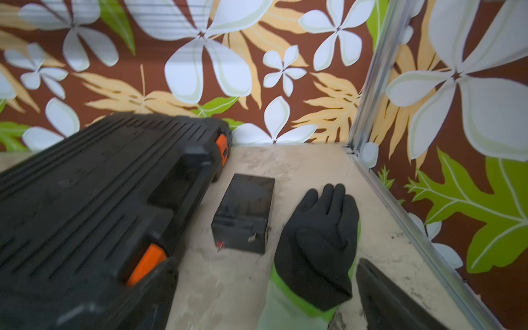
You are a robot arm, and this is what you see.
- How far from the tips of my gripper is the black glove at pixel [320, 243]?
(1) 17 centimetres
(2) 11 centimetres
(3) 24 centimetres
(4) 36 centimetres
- (1) 17 centimetres
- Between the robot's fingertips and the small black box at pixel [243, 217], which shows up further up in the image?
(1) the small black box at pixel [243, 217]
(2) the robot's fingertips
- (1) the small black box at pixel [243, 217]
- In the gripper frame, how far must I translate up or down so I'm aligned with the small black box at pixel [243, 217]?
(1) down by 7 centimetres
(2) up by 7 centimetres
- (1) down by 7 centimetres
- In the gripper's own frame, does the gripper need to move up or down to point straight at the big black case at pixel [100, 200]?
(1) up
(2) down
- (2) down
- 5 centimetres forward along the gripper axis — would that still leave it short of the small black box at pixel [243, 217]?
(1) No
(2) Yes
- (2) Yes
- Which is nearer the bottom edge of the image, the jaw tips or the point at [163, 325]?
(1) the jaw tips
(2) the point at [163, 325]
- (2) the point at [163, 325]
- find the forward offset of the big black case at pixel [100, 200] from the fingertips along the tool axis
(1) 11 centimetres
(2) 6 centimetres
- (1) 11 centimetres
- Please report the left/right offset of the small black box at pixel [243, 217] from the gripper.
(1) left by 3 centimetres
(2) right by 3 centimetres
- (1) left by 3 centimetres
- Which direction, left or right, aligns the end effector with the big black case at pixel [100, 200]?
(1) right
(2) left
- (2) left
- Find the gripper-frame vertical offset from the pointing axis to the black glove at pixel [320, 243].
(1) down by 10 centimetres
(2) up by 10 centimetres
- (1) down by 10 centimetres
